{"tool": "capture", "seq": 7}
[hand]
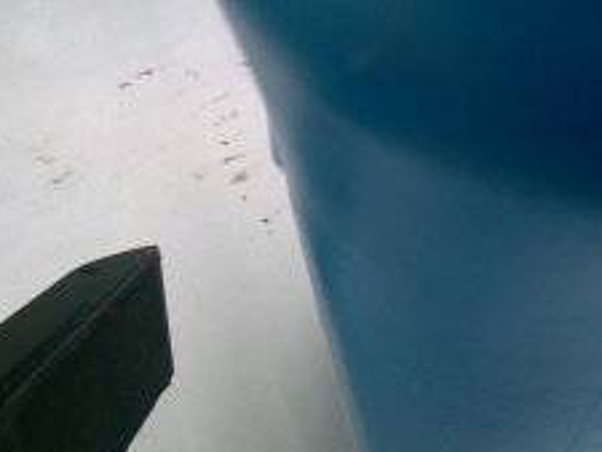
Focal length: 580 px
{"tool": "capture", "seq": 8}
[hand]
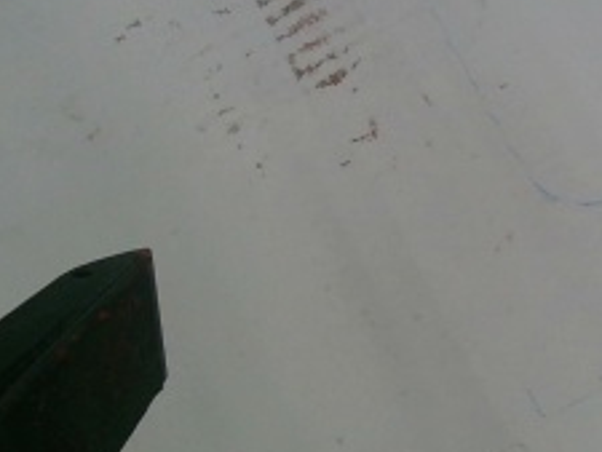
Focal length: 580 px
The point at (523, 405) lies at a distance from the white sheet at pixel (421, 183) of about 113 mm.
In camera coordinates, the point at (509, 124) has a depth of 277 mm.
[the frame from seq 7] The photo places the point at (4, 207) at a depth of 229 mm.
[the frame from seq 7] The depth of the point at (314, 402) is 170 mm.
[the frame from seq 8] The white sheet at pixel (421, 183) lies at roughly 276 mm from the camera.
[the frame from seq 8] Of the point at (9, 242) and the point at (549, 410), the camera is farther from the point at (9, 242).
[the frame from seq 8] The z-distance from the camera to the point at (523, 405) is 250 mm.
